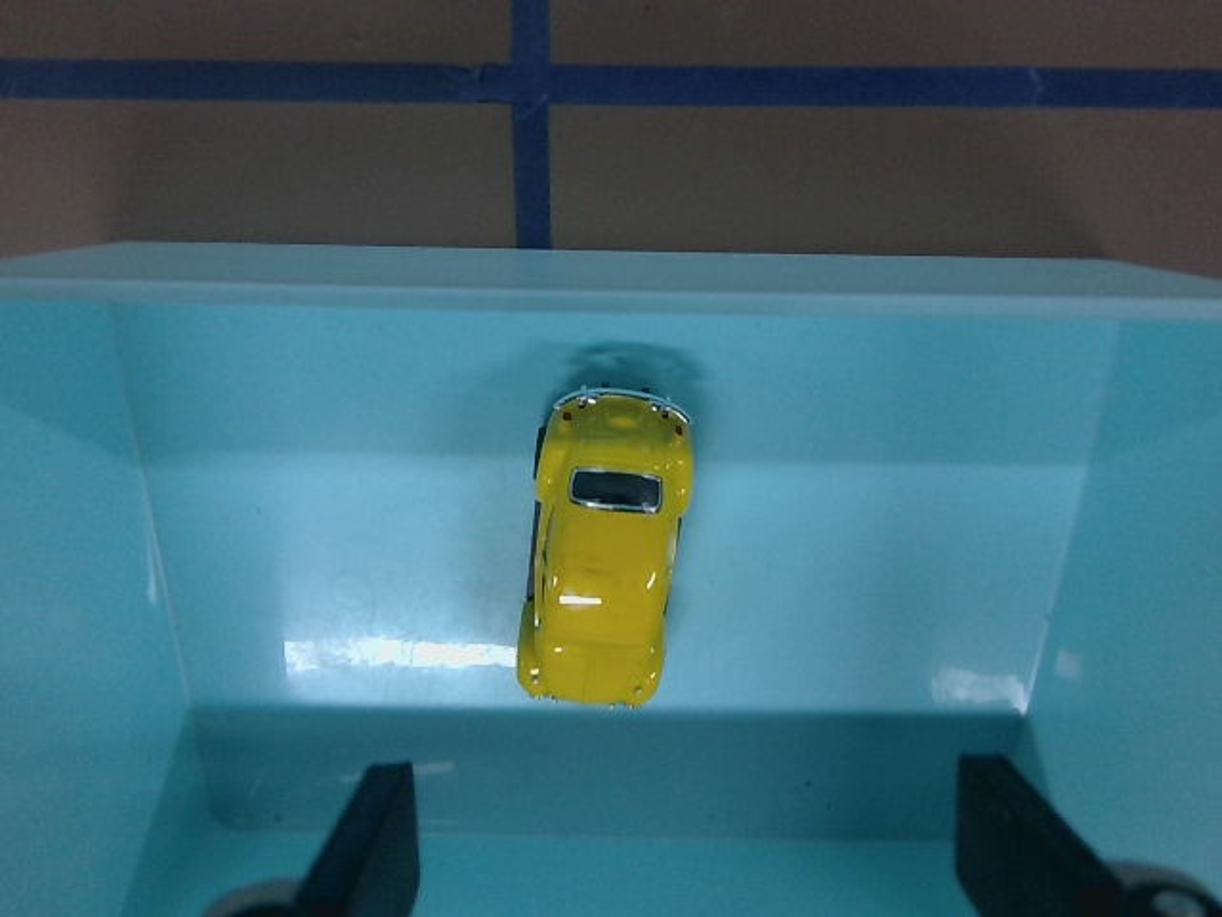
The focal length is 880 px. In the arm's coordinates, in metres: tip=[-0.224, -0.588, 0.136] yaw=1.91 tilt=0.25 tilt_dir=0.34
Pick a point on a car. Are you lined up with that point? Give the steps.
Car: at (613, 449)
Going straight down, the gripper lands at: (657, 546)
Offset right in the picture: about -0.012 m
Offset up in the picture: about 0.028 m
Picture right, in the arm's axes = (cos(yaw), sin(yaw)) = (cos(1.91), sin(1.91)) = (-0.333, 0.943)
Picture up, in the arm's axes = (-sin(yaw), cos(yaw)) = (-0.943, -0.333)
Move = offset right * picture right + offset up * picture up = -0.012 * (-0.333, 0.943) + 0.028 * (-0.943, -0.333) = (-0.022, -0.021) m
New position = tip + move = (-0.224, -0.588) + (-0.022, -0.021) = (-0.246, -0.609) m
Length of the move = sqrt((-0.022)^2 + (-0.021)^2) = 0.030 m
Lined up (within 0.02 m)? 0.030 >= 0.02, so no
